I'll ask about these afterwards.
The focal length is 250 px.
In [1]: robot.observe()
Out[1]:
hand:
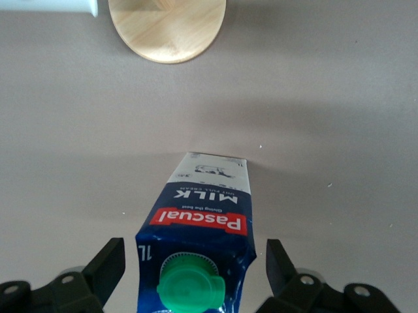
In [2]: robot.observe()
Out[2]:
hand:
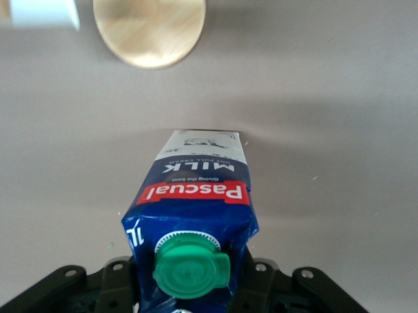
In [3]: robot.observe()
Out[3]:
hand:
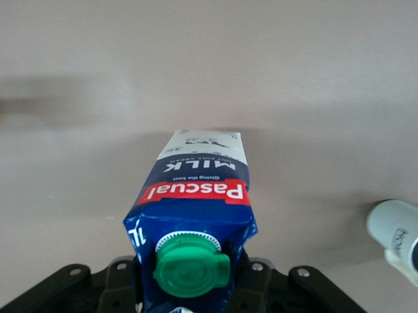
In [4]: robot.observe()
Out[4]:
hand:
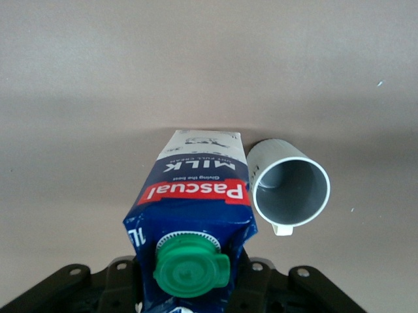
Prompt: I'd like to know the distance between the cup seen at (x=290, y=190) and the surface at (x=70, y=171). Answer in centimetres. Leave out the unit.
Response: 31.4

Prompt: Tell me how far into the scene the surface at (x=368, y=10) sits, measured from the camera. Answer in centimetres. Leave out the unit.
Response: 30.1

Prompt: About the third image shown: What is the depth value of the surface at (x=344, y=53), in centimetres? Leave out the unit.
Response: 37.2

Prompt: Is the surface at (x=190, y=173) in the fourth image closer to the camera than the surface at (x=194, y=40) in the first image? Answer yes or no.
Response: yes

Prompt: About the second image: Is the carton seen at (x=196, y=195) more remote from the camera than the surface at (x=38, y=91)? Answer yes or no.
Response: no

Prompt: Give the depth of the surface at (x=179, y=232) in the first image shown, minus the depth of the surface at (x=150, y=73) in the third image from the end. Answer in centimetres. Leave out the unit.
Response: -16.5

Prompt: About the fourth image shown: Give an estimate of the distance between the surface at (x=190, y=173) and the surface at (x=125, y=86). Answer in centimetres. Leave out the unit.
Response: 22.4

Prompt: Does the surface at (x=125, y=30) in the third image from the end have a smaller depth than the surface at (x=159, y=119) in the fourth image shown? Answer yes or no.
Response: yes

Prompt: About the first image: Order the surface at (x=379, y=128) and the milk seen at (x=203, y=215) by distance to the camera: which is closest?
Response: milk seen at (x=203, y=215)

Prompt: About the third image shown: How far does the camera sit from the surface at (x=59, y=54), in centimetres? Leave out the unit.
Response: 36.3

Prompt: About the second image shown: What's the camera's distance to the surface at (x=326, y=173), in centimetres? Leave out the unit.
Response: 32.8

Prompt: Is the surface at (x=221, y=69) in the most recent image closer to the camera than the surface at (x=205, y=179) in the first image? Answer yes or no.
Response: no

